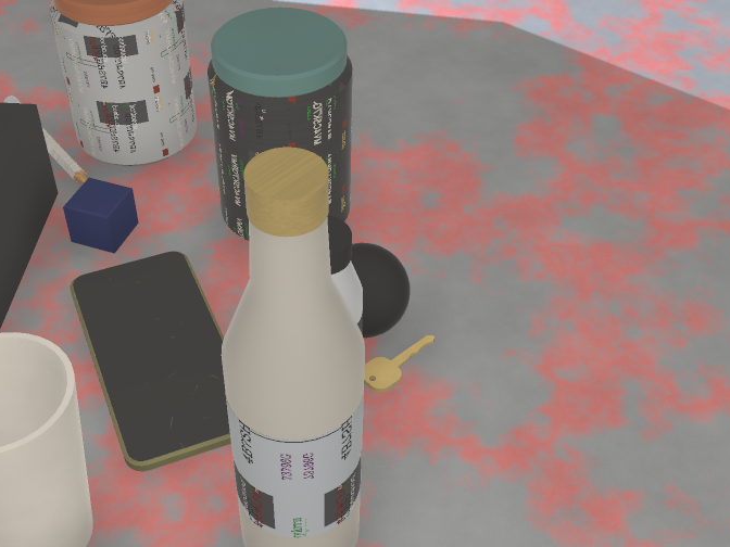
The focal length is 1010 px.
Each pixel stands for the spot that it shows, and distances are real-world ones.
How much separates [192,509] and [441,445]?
0.455ft

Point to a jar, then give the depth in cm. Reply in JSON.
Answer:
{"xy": [279, 100], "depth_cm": 58.4}

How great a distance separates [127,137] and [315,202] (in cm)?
38.7

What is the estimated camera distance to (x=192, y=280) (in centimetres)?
63.2

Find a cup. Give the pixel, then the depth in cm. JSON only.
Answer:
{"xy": [3, 410], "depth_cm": 48.0}

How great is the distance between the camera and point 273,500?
1.470 ft

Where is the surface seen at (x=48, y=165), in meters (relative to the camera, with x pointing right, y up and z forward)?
(-0.215, 0.073, 0.680)

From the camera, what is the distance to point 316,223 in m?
0.358

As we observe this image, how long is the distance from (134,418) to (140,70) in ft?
0.806

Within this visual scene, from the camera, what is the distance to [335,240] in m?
0.485

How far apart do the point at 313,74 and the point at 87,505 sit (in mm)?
267

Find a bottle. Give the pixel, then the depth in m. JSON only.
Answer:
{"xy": [293, 367], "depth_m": 0.391}

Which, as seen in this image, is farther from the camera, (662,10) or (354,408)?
(662,10)

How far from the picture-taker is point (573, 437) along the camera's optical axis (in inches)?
22.09

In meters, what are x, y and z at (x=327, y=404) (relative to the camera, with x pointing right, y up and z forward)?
(-0.015, -0.053, 0.404)

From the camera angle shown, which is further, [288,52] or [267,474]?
[288,52]

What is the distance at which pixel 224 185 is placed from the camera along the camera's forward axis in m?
0.648

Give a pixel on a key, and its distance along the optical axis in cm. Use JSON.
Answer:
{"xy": [391, 369], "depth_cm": 58.9}

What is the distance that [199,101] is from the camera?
2.583 ft

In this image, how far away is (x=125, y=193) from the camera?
654 millimetres
